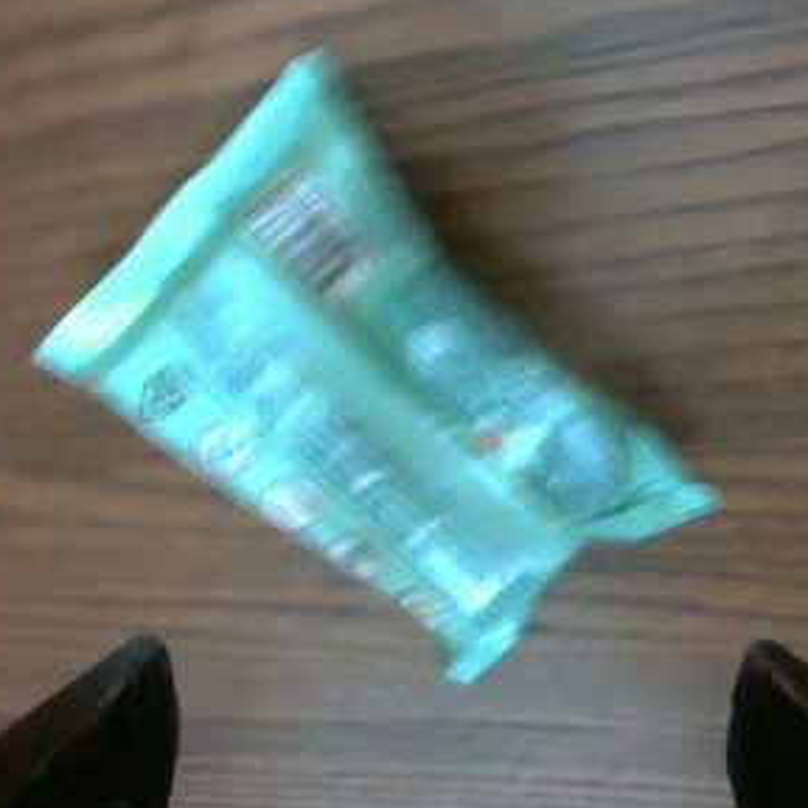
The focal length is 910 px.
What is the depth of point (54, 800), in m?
0.07
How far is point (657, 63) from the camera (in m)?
0.20
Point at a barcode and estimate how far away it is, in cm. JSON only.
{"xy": [310, 242], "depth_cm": 19.2}
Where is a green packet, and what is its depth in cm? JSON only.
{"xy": [284, 335], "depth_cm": 19.4}
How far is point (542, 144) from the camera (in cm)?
20.4
